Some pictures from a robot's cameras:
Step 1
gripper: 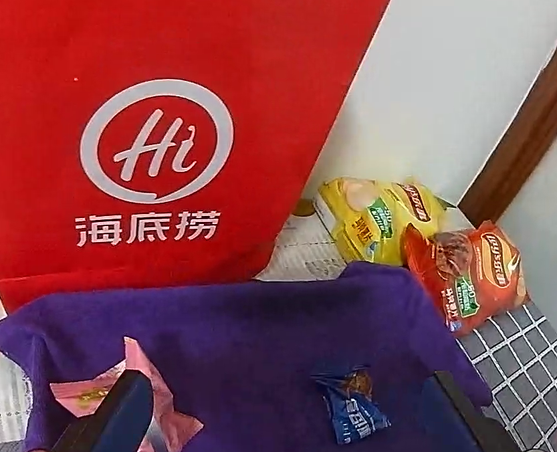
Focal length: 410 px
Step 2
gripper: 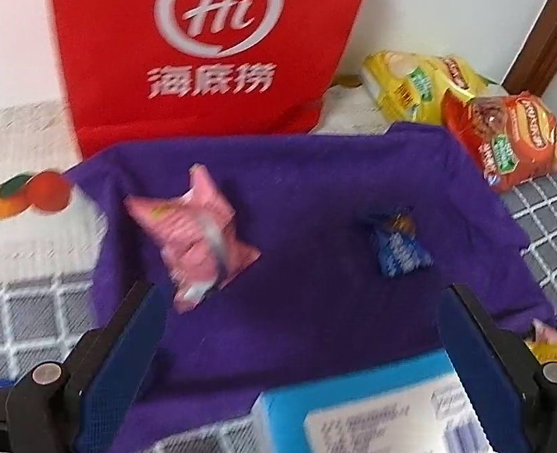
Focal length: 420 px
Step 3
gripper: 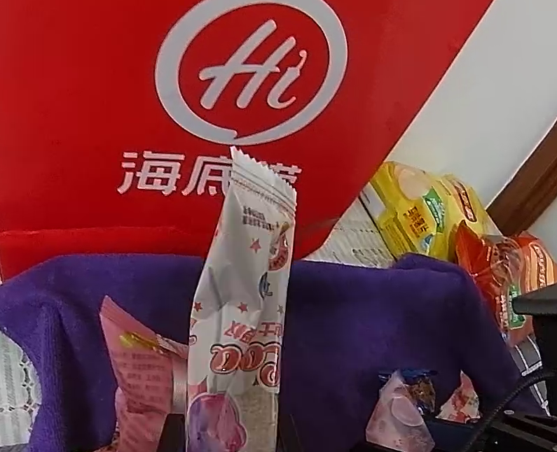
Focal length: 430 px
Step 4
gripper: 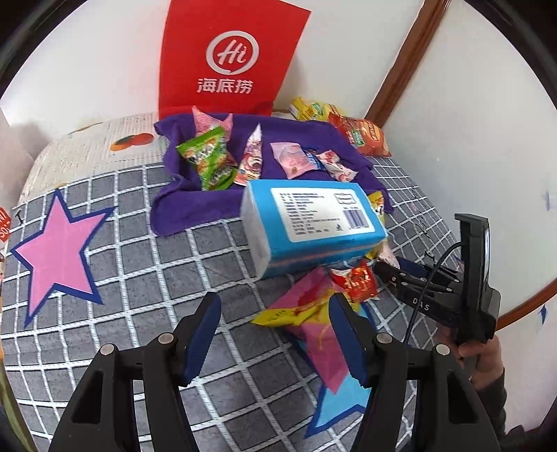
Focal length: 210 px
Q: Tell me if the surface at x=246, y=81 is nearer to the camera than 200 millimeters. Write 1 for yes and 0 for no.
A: 0
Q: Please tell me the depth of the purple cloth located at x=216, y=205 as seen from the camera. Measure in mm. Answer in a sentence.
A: Relative to the camera, the purple cloth located at x=216, y=205 sits at a depth of 227 millimeters.
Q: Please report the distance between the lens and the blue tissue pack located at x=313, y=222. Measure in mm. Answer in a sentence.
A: Looking through the camera, the blue tissue pack located at x=313, y=222 is about 204 millimeters away.
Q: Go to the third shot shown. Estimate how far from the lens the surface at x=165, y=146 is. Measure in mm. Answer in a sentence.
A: The camera sees the surface at x=165, y=146 at a depth of 193 millimeters.
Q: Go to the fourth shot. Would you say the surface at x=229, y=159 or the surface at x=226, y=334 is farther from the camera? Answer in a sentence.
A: Seen from the camera, of the surface at x=229, y=159 and the surface at x=226, y=334 the further one is the surface at x=229, y=159.
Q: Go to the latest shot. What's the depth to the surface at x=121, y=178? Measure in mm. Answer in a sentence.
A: From the lens, the surface at x=121, y=178 is about 228 millimeters away.
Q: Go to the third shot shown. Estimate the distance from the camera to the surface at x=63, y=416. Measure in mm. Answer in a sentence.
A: Looking through the camera, the surface at x=63, y=416 is about 155 millimeters away.
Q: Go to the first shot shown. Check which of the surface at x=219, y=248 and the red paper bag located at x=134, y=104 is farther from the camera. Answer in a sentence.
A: Of the two, the surface at x=219, y=248 and the red paper bag located at x=134, y=104, the farther is the surface at x=219, y=248.
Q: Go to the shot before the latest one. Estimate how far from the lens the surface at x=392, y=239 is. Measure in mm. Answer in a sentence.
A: In camera coordinates, the surface at x=392, y=239 has a depth of 399 millimeters.
